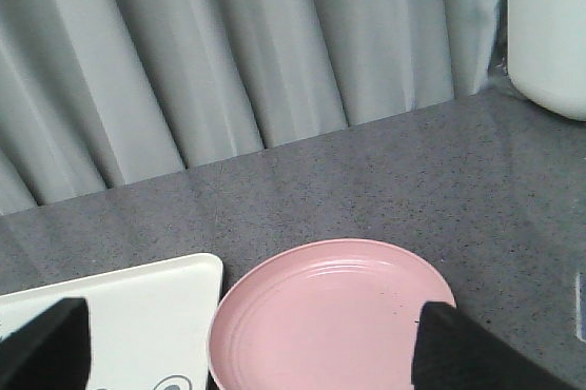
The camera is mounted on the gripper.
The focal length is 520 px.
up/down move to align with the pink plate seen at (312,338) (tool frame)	down 18.5 cm
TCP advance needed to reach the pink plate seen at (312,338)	26.4 cm
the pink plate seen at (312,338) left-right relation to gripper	right
